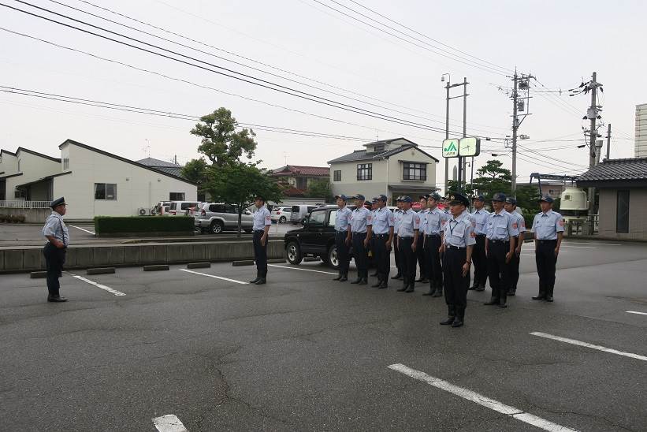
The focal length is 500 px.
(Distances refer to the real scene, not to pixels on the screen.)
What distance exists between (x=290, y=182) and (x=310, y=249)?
1767 inches

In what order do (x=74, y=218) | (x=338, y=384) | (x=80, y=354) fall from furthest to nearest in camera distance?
(x=74, y=218)
(x=80, y=354)
(x=338, y=384)

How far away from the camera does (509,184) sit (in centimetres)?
3875

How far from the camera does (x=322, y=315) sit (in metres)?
7.33

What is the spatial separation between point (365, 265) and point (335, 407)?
263 inches

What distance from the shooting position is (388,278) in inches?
456

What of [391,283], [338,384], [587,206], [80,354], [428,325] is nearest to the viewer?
[338,384]

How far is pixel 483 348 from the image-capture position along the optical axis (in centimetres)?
564

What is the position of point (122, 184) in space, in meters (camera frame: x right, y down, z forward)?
(-15.01, -2.38, 37.03)

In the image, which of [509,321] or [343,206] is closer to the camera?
[509,321]

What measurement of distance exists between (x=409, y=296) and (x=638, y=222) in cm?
2108

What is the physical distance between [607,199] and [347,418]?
26757 mm

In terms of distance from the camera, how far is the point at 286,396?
412cm

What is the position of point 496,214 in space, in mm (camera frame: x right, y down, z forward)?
(3077, -21, 8797)

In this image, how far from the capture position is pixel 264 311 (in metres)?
7.59

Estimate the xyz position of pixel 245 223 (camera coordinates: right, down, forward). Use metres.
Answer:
(-4.58, 0.44, 29.12)

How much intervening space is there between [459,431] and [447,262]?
3456 mm

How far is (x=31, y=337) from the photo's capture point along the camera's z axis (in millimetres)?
6012

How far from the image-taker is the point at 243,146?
42.9m

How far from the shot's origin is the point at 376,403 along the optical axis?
13.1 feet

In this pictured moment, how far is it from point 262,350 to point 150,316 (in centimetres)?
251

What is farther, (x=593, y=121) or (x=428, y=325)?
(x=593, y=121)

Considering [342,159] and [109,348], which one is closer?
[109,348]
